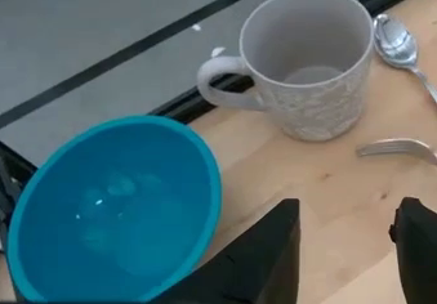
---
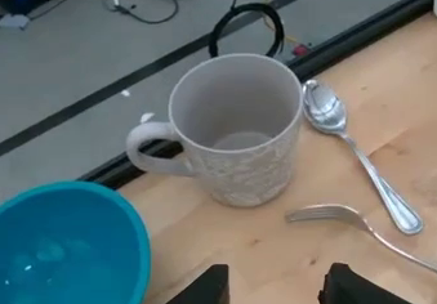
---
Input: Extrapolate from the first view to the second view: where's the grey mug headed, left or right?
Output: left
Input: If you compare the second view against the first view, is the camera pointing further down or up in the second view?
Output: up
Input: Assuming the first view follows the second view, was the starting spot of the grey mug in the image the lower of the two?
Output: yes
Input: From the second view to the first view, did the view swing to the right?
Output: no
